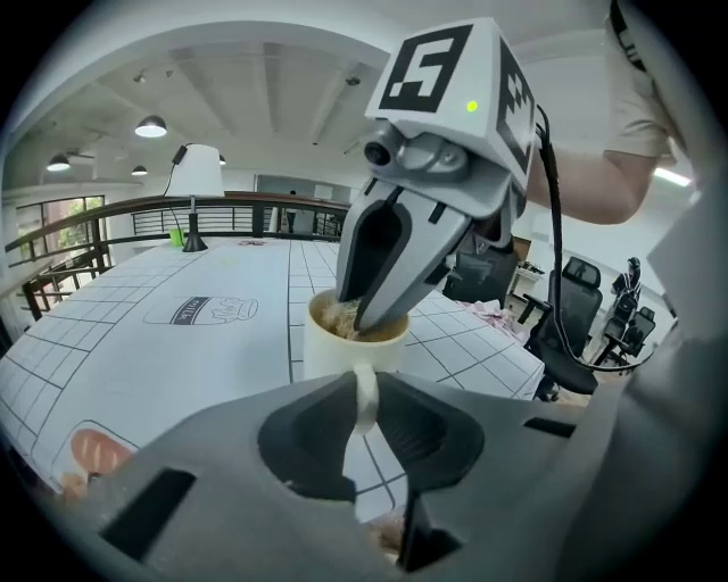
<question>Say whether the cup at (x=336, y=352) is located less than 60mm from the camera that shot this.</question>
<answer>no</answer>
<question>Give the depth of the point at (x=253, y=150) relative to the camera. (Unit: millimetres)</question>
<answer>3683mm, roughly.</answer>
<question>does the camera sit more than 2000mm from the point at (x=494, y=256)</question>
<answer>no</answer>
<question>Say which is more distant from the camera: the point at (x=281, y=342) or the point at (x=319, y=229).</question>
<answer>The point at (x=319, y=229) sits farther back.</answer>
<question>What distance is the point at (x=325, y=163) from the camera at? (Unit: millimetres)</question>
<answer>4710mm or so.</answer>
